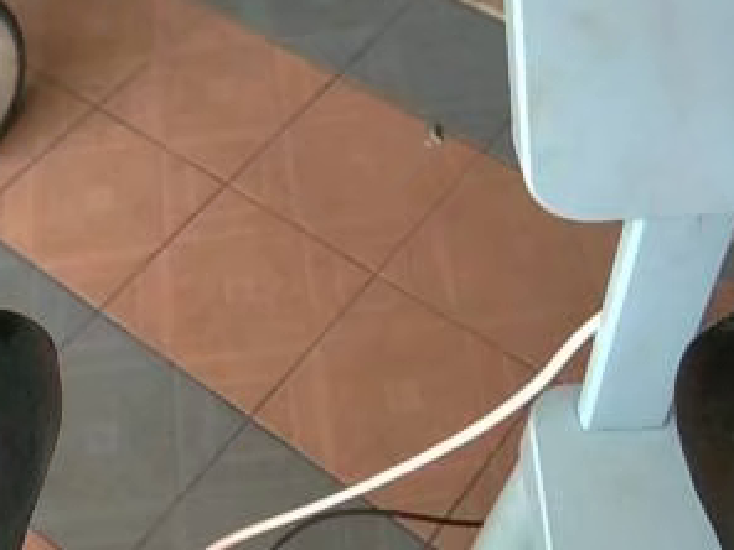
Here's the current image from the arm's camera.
farther item, the point at (x=184, y=82) vs the point at (x=710, y=221): point at (x=184, y=82)
camera distance the point at (x=360, y=68) minus the point at (x=601, y=172) (centimeters): 69.6
the point at (x=162, y=60) depth (from camera) (centimeters): 108.5
the point at (x=147, y=291) z distance from camera (centimeters): 95.1
